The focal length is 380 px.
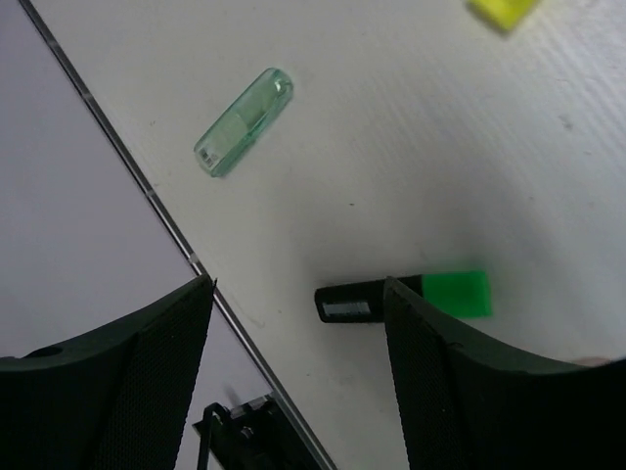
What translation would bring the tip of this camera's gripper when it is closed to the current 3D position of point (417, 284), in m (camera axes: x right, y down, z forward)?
(0.064, 0.008, 0.064)

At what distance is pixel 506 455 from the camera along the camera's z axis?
0.200 ft

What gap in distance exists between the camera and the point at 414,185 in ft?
0.696

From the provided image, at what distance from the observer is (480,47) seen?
0.180 meters

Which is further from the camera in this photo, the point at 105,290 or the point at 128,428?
the point at 105,290

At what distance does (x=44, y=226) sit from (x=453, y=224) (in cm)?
40.3

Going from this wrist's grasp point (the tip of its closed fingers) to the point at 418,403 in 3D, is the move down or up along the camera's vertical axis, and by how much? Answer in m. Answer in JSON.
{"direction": "down", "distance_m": 0.026}

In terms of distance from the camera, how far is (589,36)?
16.1 cm

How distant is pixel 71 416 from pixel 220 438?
313 millimetres

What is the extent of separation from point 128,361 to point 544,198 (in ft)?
0.623

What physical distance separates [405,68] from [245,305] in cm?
19.9

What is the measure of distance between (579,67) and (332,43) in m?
0.120

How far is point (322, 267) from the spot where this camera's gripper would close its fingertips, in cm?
10.6

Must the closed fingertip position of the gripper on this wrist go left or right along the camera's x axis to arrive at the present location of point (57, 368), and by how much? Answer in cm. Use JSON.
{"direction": "left", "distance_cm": 3.4}

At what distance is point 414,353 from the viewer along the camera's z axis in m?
0.103

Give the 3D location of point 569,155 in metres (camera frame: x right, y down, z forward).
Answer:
(0.119, -0.040, 0.175)

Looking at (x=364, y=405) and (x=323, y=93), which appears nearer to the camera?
(x=323, y=93)

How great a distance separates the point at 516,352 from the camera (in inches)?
3.09

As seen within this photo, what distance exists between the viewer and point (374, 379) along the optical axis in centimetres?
26.1

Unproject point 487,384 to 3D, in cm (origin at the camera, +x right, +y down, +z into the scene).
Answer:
(2.8, 2.3, 6.1)

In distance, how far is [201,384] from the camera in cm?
34.7

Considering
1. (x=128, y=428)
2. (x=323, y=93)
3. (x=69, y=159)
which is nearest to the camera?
(x=128, y=428)

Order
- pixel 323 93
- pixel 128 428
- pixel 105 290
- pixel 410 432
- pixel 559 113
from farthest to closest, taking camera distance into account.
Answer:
pixel 105 290 → pixel 323 93 → pixel 559 113 → pixel 410 432 → pixel 128 428

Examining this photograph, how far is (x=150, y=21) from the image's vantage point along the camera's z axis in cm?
26.4

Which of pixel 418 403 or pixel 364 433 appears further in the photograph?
pixel 364 433

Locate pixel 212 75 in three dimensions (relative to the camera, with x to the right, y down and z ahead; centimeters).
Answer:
(-6.7, -10.9, 25.3)

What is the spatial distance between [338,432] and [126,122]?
11.50 inches
